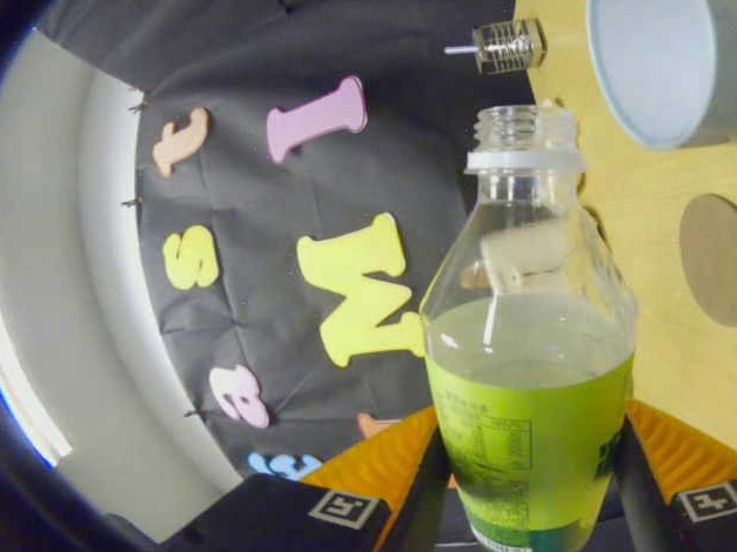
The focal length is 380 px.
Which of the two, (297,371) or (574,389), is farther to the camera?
(297,371)

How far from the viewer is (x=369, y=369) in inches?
37.69

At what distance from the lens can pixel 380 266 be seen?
874 millimetres

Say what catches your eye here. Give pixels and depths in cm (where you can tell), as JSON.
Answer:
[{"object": "white wall", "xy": [65, 285]}, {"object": "black cloth wall", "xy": [288, 204], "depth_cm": 93.6}, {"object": "round brown coaster", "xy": [723, 260]}, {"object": "clear bottle", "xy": [529, 332]}]

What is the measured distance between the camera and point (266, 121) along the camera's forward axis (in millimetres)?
911

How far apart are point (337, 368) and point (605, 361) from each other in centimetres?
96.6

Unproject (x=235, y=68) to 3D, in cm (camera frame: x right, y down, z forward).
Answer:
(-47.9, -65.5, 92.3)

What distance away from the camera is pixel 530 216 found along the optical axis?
8.5 centimetres

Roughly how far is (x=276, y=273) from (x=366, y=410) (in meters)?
0.476

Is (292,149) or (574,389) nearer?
(574,389)

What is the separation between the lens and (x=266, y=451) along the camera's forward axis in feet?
4.022

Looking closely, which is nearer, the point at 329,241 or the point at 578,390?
the point at 578,390

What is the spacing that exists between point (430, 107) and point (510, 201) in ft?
2.508

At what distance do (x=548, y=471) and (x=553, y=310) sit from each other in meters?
0.057

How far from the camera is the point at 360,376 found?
975mm

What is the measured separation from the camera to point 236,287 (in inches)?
41.94

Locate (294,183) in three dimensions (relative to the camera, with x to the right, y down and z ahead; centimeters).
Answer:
(-19.9, -25.0, 91.6)

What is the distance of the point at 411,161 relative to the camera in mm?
784
